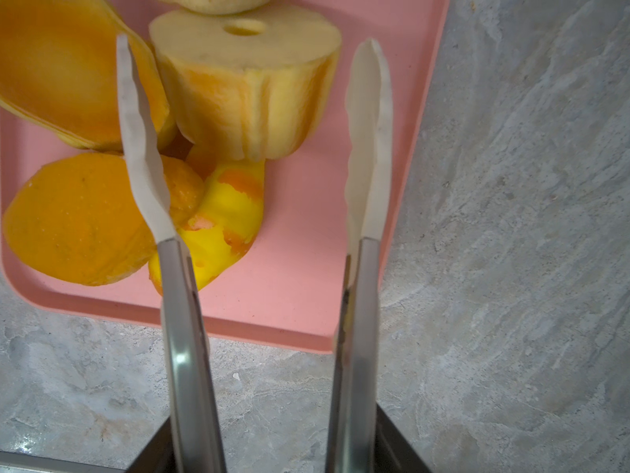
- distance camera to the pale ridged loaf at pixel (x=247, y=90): 4.1 inches
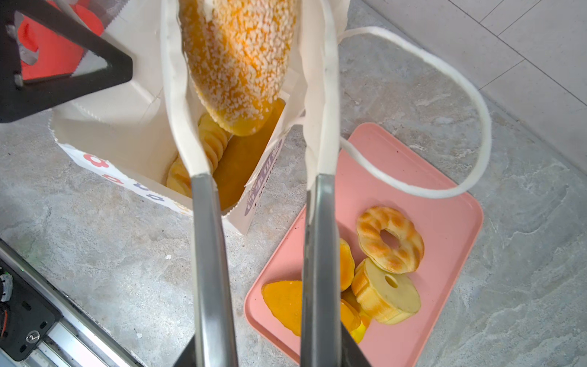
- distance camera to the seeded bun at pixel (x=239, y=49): 4.9 inches
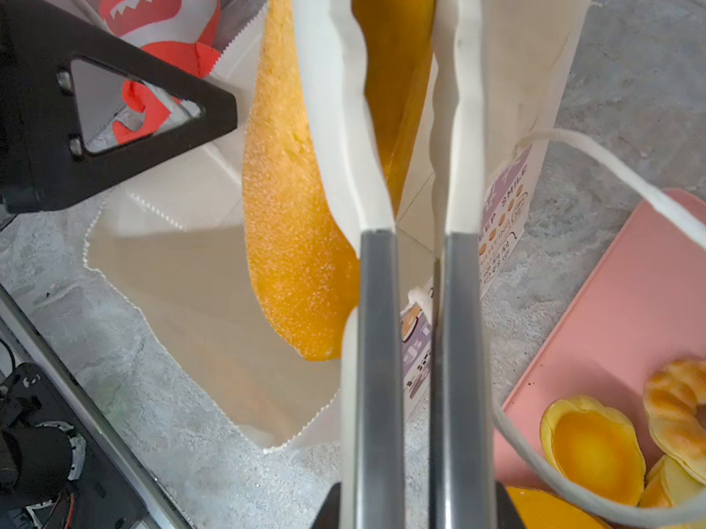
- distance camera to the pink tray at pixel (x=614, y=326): 14.5 inches
